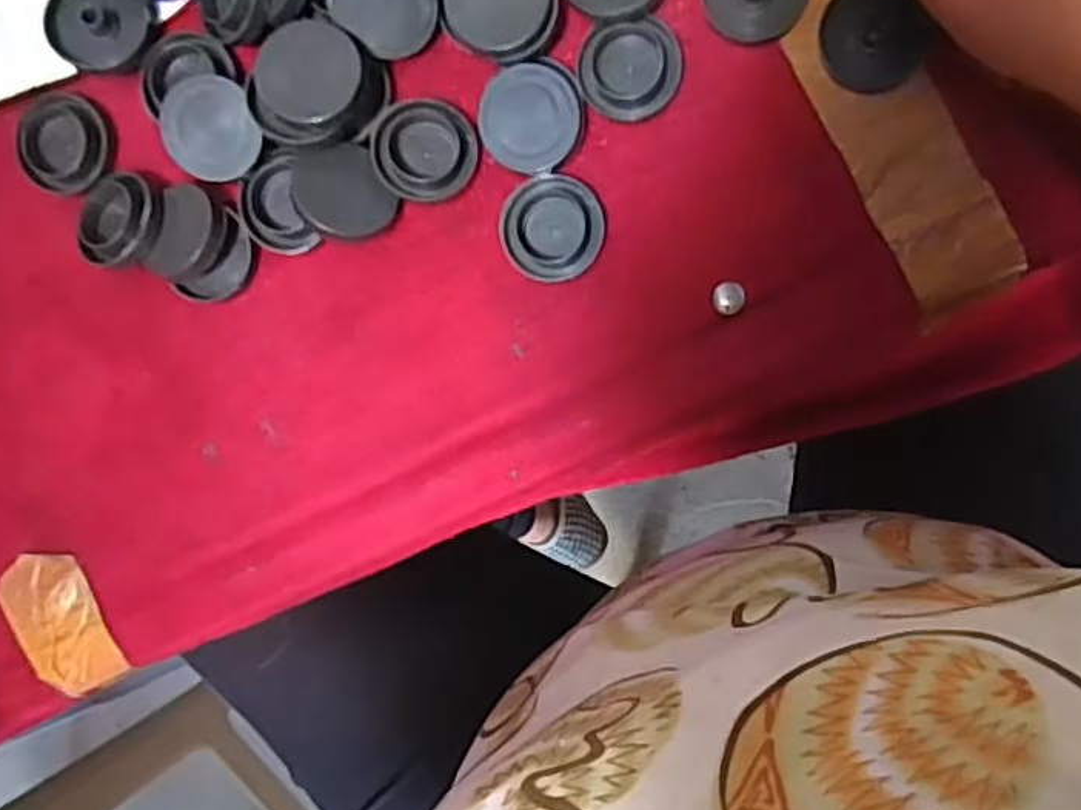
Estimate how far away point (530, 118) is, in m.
0.282
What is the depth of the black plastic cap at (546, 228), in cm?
29.1
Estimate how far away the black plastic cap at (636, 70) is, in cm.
28.4
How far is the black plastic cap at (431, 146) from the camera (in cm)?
29.3
